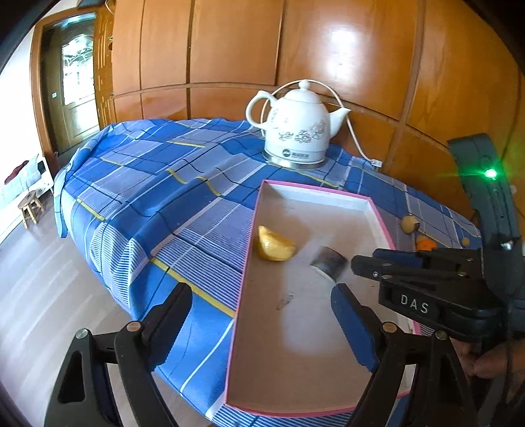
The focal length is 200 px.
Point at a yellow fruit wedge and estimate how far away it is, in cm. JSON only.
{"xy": [274, 246], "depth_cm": 22.1}
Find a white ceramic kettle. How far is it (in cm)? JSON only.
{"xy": [299, 126], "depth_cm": 36.7}
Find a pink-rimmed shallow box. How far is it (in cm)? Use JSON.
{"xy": [292, 364], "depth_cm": 15.1}
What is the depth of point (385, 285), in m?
0.097
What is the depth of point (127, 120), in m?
0.892
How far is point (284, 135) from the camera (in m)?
0.386
